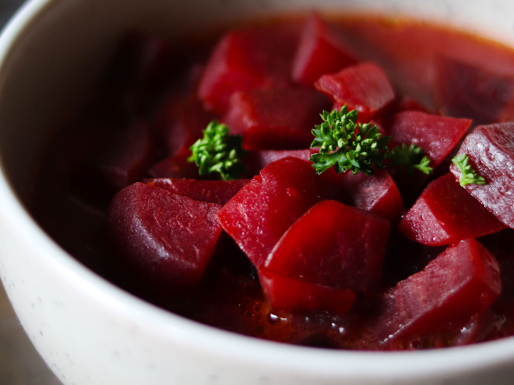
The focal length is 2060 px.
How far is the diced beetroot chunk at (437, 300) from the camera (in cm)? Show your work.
Endpoints: (377, 335), (496, 259)
Physical span ≈ 2.6 cm
Apparent span = sqrt((496 - 377)^2 + (335 - 259)^2) = 141 px
Depth = focal length * physical span / apparent span = 2060 * 2.6 / 141 = 38.0 cm
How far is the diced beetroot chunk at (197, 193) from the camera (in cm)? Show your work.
Endpoints: (145, 181), (247, 183)
Physical span ≈ 2.0 cm
Apparent span = sqrt((247 - 145)^2 + (183 - 181)^2) = 102 px
Depth = focal length * physical span / apparent span = 2060 * 2.0 / 102 = 40.4 cm
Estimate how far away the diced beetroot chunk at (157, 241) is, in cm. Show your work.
Endpoints: (107, 218), (213, 251)
Physical span ≈ 2.1 cm
Apparent span = sqrt((213 - 107)^2 + (251 - 218)^2) = 111 px
Depth = focal length * physical span / apparent span = 2060 * 2.1 / 111 = 39.0 cm
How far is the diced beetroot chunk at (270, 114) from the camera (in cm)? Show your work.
Endpoints: (227, 111), (331, 106)
Physical span ≈ 2.1 cm
Apparent span = sqrt((331 - 227)^2 + (111 - 106)^2) = 104 px
Depth = focal length * physical span / apparent span = 2060 * 2.1 / 104 = 41.6 cm
